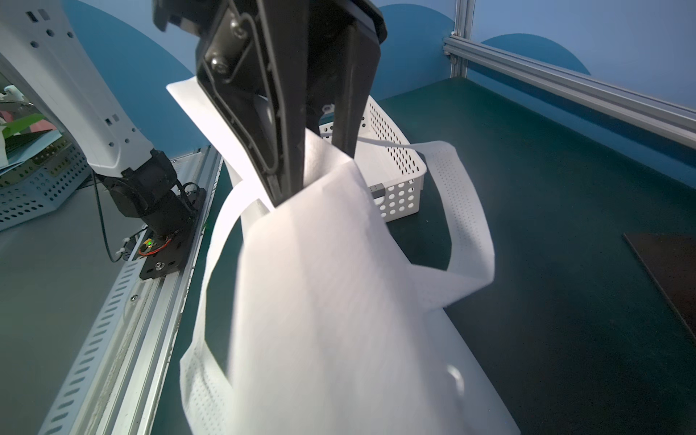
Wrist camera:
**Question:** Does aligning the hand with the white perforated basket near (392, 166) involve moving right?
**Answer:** Yes

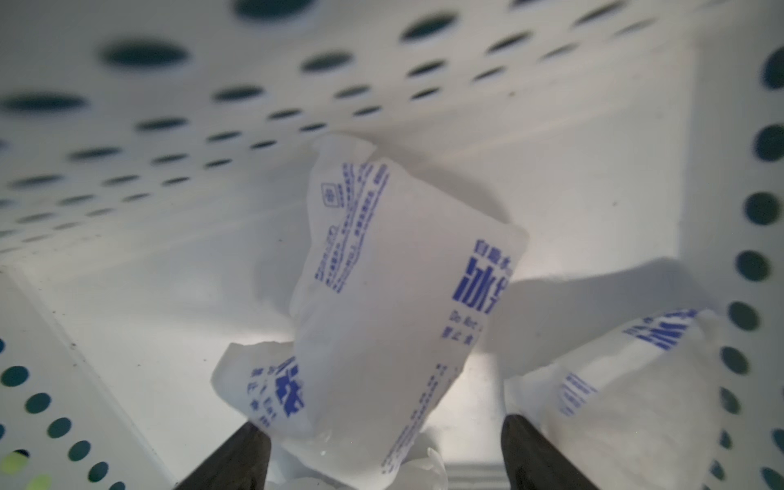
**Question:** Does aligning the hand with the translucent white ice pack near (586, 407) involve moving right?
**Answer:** Yes

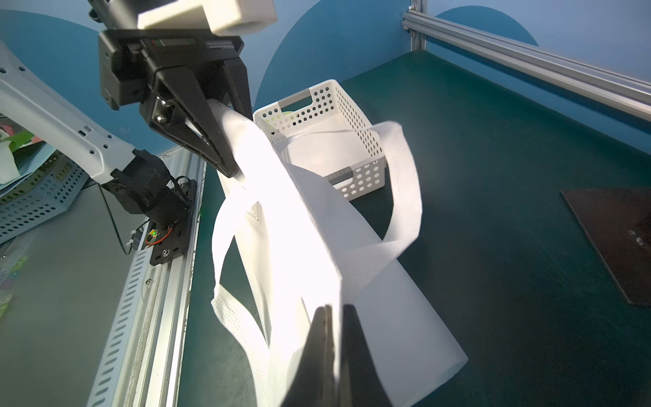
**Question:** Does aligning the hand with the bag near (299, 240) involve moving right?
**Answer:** No

